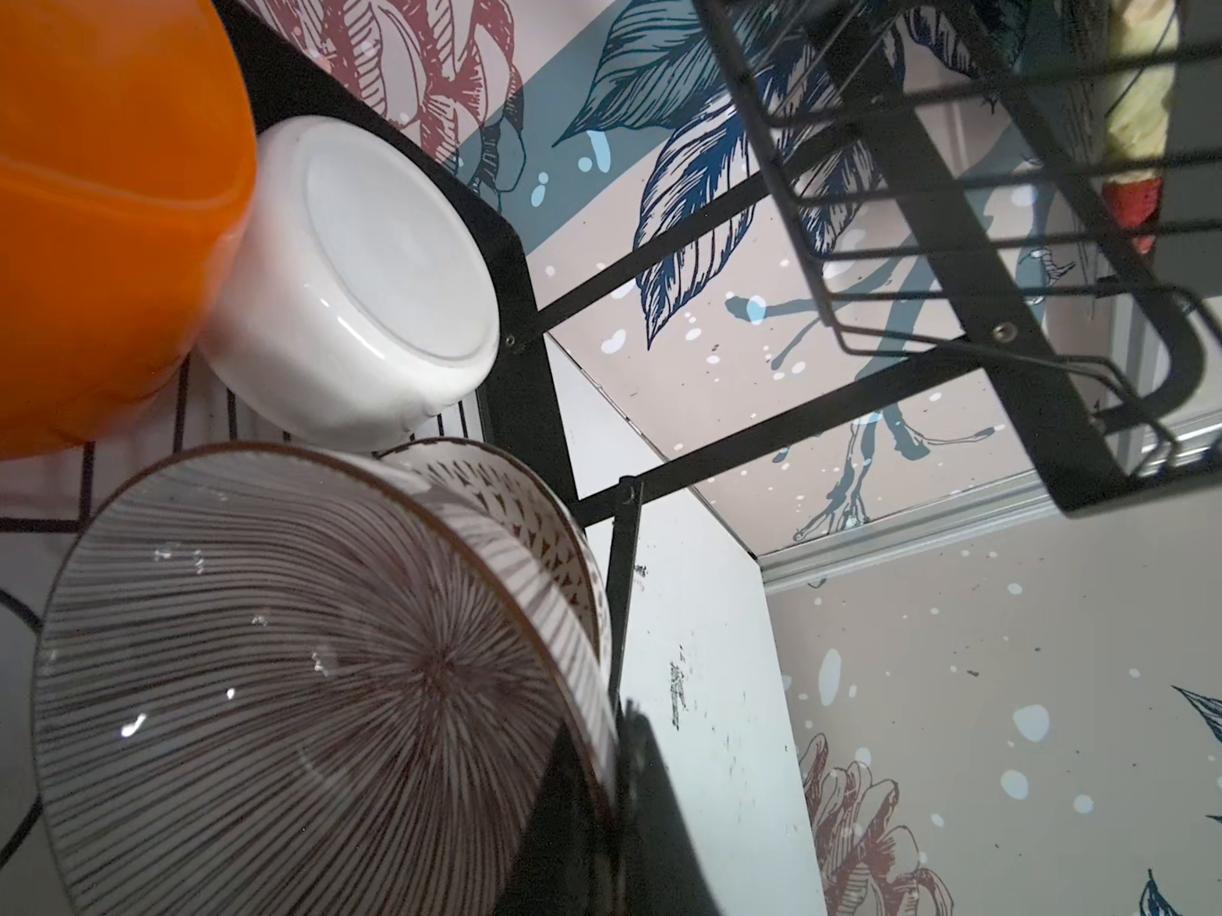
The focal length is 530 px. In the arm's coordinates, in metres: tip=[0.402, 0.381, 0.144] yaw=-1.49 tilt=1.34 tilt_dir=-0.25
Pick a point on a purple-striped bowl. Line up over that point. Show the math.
Purple-striped bowl: at (281, 692)
Going straight down, the gripper lands at: (350, 786)
Offset right in the image: about -0.021 m
Offset up in the image: about 0.016 m
Image right, in the arm's axes = (cos(yaw), sin(yaw)) = (cos(-1.49), sin(-1.49)) = (0.081, -0.997)
Image up, in the arm's axes = (-sin(yaw), cos(yaw)) = (0.997, 0.081)
Move = offset right * image right + offset up * image up = -0.021 * (0.081, -0.997) + 0.016 * (0.997, 0.081) = (0.014, 0.022) m
Target = tip + move = (0.402, 0.381) + (0.014, 0.022) = (0.416, 0.403) m
Length of the move = sqrt(0.014^2 + 0.022^2) = 0.026 m
Already lined up (within 0.02 m)? 0.026 >= 0.02, so no
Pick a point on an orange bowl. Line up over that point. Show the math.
Orange bowl: at (22, 223)
Going straight down, the gripper lands at: (350, 786)
Offset right in the image: about -0.103 m
Offset up in the image: about 0.056 m
Image right, in the arm's axes = (cos(yaw), sin(yaw)) = (cos(-1.49), sin(-1.49)) = (0.081, -0.997)
Image up, in the arm's axes = (-sin(yaw), cos(yaw)) = (0.997, 0.081)
Move = offset right * image right + offset up * image up = -0.103 * (0.081, -0.997) + 0.056 * (0.997, 0.081) = (0.047, 0.107) m
Target = tip + move = (0.402, 0.381) + (0.047, 0.107) = (0.449, 0.488) m
Length of the move = sqrt(0.047^2 + 0.107^2) = 0.117 m
Already lined up (within 0.02 m)? 0.117 >= 0.02, so no
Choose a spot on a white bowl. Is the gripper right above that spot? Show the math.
White bowl: at (379, 271)
Going straight down, the gripper lands at: (350, 786)
Offset right in the image: about -0.047 m, after correcting for the viewing angle (in raw pixels, the point is right of the landing spot)
Offset up in the image: about 0.130 m
Image right, in the arm's axes = (cos(yaw), sin(yaw)) = (cos(-1.49), sin(-1.49)) = (0.081, -0.997)
Image up, in the arm's axes = (-sin(yaw), cos(yaw)) = (0.997, 0.081)
Move = offset right * image right + offset up * image up = -0.047 * (0.081, -0.997) + 0.130 * (0.997, 0.081) = (0.126, 0.057) m
Target = tip + move = (0.402, 0.381) + (0.126, 0.057) = (0.528, 0.438) m
Length of the move = sqrt(0.126^2 + 0.057^2) = 0.138 m
Lined up (within 0.02 m)? 0.138 >= 0.02, so no
